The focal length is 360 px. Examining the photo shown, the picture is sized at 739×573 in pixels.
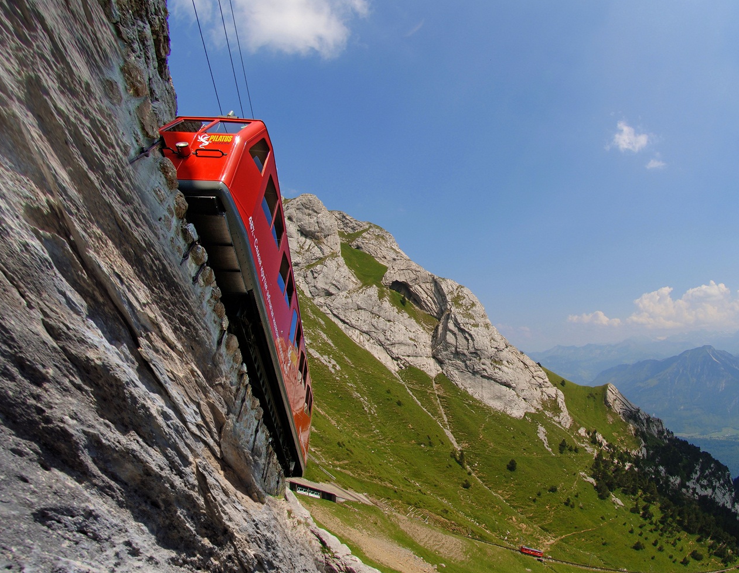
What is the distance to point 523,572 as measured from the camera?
3706 cm

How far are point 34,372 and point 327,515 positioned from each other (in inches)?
1036

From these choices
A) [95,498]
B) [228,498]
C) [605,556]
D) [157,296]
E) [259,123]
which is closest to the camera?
[95,498]

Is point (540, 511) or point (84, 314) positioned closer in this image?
point (84, 314)

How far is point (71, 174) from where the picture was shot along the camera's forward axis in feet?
16.9

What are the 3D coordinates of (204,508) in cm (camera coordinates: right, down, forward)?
(-342, 461, 740)

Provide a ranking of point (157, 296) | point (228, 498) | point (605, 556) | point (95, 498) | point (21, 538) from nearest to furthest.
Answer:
point (21, 538), point (95, 498), point (157, 296), point (228, 498), point (605, 556)

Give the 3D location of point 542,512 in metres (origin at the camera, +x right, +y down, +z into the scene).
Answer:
(35.94, 46.87, 73.80)

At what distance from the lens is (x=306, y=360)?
706 inches

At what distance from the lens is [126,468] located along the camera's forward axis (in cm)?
553

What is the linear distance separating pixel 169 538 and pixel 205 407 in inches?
102

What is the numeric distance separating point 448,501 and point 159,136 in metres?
74.8

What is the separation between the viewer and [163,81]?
9.25 m

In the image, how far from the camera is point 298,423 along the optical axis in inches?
663

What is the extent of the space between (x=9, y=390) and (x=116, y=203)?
10.9 feet

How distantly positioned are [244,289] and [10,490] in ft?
21.4

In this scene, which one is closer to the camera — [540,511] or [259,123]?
[259,123]

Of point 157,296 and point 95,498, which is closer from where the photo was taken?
point 95,498

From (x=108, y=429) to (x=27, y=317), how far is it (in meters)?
2.04

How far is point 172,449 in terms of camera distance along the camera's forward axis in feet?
21.7

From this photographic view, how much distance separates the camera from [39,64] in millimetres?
4661

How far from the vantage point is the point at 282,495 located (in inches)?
641

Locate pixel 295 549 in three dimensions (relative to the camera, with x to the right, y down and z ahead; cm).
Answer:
(-258, 916, 1240)
